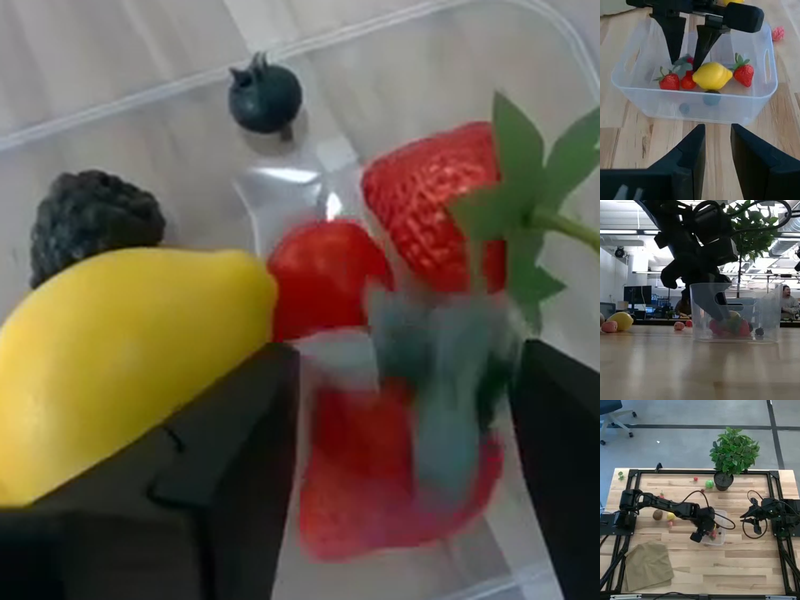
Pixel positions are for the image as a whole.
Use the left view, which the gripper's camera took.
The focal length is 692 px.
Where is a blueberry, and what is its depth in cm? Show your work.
Location: (263, 96)
Edges: (231, 86), (300, 103)
Span in pixels = √((300 - 231)² + (103 - 86)²) = 71 px
True span ≈ 1.4 cm
Depth = focal length × true span / span in pixels = 692 × 1.4 / 71 = 13.6 cm
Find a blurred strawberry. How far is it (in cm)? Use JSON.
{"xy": [403, 474], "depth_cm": 10.3}
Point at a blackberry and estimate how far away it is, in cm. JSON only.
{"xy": [92, 215], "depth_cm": 11.9}
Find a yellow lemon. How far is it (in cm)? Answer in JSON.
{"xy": [107, 378], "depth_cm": 9.6}
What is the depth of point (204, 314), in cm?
10.3
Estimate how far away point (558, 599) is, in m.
0.124
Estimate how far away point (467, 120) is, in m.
0.142
